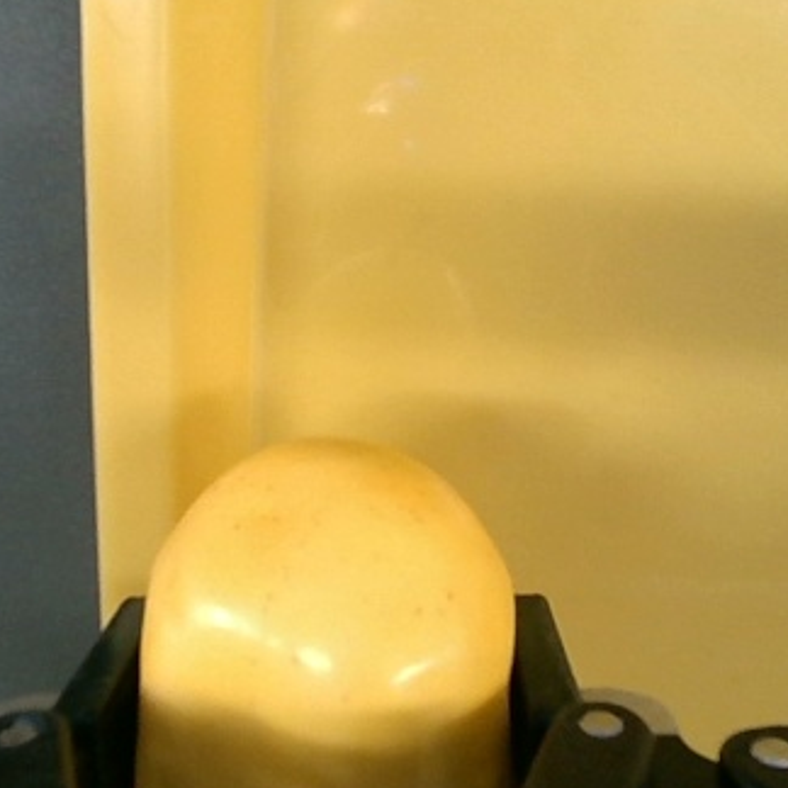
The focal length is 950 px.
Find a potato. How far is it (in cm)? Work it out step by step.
Position in the image: (324, 638)
Edge pixels: (142, 668), (511, 674)
Span in the image = √((511 - 142)² + (674 - 668)²) = 369 px
Physical span ≈ 5.1 cm
Distance from the camera = focal length · physical span / span in the image = 950 · 5.1 / 369 = 13.1 cm
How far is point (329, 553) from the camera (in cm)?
12.7
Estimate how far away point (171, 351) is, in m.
0.163
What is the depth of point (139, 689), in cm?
13.6
